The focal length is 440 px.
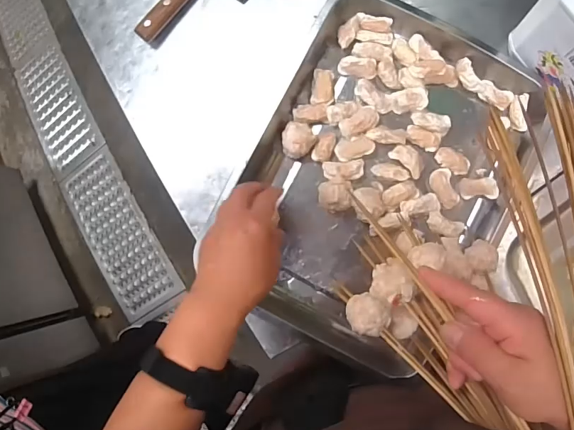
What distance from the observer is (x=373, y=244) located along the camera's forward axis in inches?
19.81

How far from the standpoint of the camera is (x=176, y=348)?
1.128ft

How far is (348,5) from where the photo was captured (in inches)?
19.27

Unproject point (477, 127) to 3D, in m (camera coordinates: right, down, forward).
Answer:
(0.231, -0.109, 0.492)

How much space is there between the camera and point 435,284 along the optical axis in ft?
0.919

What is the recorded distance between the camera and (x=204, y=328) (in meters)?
0.349

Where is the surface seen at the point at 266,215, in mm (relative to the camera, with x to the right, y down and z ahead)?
(-19, 0, 417)

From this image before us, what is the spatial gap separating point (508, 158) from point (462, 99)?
0.968ft

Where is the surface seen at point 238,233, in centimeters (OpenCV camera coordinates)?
(-4.3, 1.6, 38.9)

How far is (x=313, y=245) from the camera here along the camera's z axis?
525 millimetres

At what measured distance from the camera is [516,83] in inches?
18.64

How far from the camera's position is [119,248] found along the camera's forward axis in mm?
1490

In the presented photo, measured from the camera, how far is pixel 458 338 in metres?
0.264
